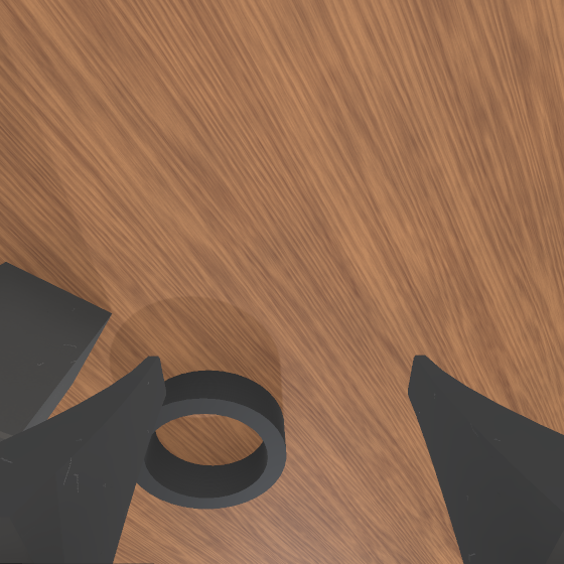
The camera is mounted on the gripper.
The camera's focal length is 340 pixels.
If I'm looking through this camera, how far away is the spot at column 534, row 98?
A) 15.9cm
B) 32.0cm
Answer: A)
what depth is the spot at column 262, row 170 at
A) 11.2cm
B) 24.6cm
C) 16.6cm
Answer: C)
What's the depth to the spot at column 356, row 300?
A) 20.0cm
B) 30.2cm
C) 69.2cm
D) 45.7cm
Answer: A)
